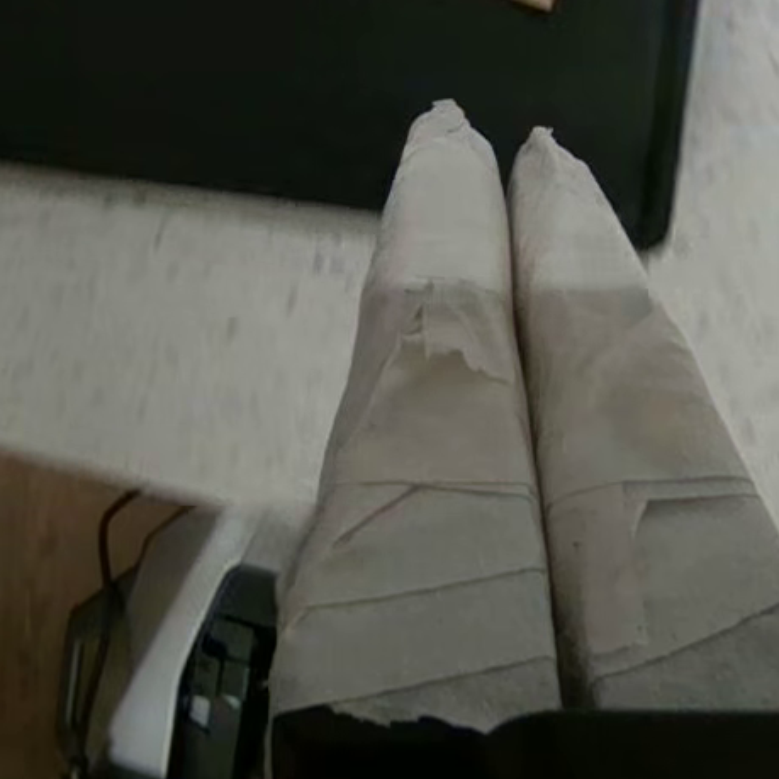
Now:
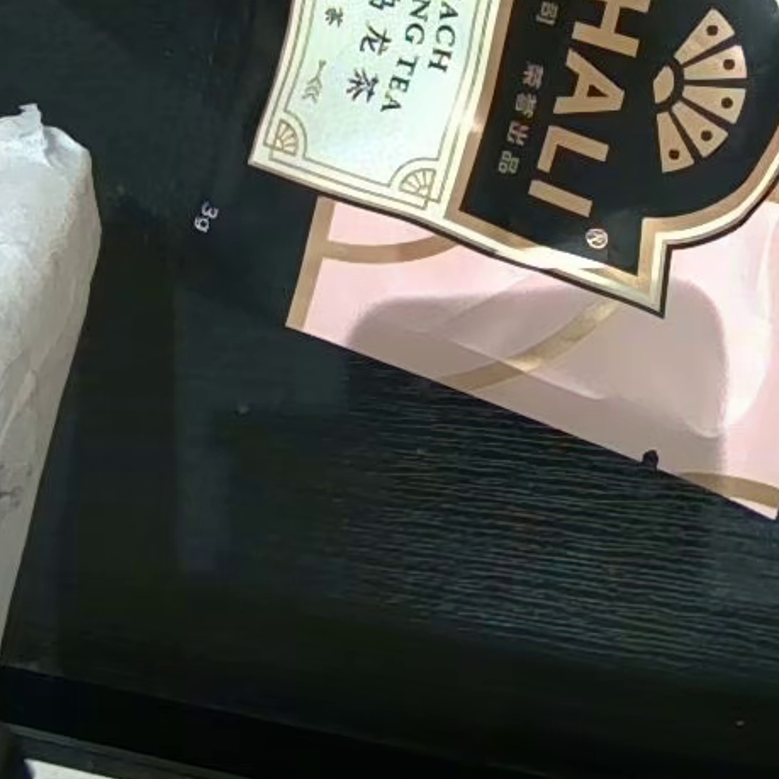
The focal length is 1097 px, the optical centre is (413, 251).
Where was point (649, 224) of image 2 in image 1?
out of view
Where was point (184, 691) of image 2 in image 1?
[196, 159]
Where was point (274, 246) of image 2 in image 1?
out of view
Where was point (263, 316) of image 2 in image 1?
out of view
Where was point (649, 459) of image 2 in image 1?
out of view
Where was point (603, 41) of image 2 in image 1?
out of view
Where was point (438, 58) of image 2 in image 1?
out of view
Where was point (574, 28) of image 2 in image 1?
out of view
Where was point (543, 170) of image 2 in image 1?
out of view
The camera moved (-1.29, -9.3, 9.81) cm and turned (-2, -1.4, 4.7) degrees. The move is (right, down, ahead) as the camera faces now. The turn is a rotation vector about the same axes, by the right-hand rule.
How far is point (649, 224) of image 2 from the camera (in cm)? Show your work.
Same point in image 1: out of view, so can't triangulate
Depth ≈ 12.7 cm
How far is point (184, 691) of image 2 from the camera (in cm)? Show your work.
Same point in image 1: (196, 159)
Lens distortion: small
With the camera's turn undone = (196, 159) rotated by (2, 1.4, -4.7) degrees = (215, 138)
Shift in y = 138 - 691 = -553 px
Pixels from centre = 138 - 251 = -113 px
Depth = (focal length * move down - pixels from centre * move ahead) / shift = (1097 * (-9.3) - (-113) * 9.81) / (-553) = (-10202.1 - (-1108.53)) / (-553) = -9093.57 / (-553) = 16.4 cm
